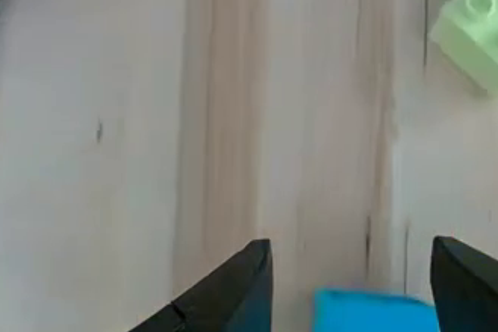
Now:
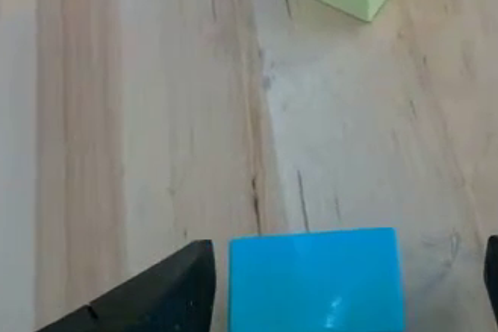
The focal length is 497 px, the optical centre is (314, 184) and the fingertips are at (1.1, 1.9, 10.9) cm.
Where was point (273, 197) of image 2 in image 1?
[382, 239]
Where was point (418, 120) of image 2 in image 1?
out of view
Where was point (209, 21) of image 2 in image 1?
[351, 48]
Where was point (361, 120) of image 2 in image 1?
[466, 190]
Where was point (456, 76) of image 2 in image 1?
out of view
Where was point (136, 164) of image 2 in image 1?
[270, 175]
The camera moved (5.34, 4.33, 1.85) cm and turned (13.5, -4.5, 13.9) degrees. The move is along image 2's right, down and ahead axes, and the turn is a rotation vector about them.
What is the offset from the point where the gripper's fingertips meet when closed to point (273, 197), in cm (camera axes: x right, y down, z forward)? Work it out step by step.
Match in image 1: (382, 239)
Lens distortion: small
Without the rotation = (382, 239) rotated by (-13.5, 4.5, -13.9) degrees = (454, 339)
Shift in x = 454 - 273 = 181 px
Pixels from centre = 454 - 314 = 140 px
Depth = (focal length * move right - pixels from centre * move ahead) / shift = (497 * 5.34 - 140 * 1.85) / 181 = (2653.98 - 259) / 181 = 2394.98 / 181 = 13.2 cm
Right of the camera = (x - centre x) * depth / focal length = (273 - 314) * 13.2 / 497 = -1.1 cm
Down from the camera = (y - centre y) * depth / focal length = (197 - 184) * 13.2 / 497 = 0.3 cm
From the fingertips = (right, down, depth) - fingertips = (-1.1, 0.3, 13.2) - (1.1, 1.9, 10.9) = (-2.2, -1.6, 2.3) cm
If I closed now, would that point be between the fingertips? no
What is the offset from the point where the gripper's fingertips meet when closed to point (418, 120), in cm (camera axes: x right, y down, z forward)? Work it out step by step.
Match in image 1: out of view, so can't triangulate
Estimated depth ≈ 13.5 cm
Right of the camera = (x - centre x) * depth / focal length = (418 - 314) * 13.5 / 497 = 2.8 cm
Down from the camera = (y - centre y) * depth / focal length = (120 - 184) * 13.5 / 497 = -1.7 cm
From the fingertips = (right, down, depth) - fingertips = (2.8, -1.7, 13.5) - (1.1, 1.9, 10.9) = (1.7, -3.6, 2.6) cm
If I closed now, would that point be between the fingertips? no
